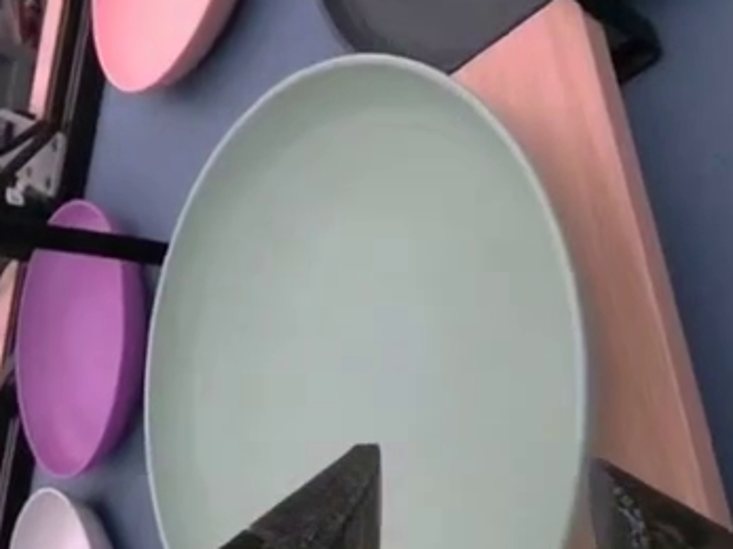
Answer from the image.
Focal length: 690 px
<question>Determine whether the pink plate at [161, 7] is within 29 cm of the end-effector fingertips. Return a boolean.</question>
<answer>False</answer>
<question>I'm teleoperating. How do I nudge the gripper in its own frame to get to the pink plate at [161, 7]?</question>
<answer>Left: 16.9 cm, up: 10.9 cm and forward: 38.7 cm</answer>
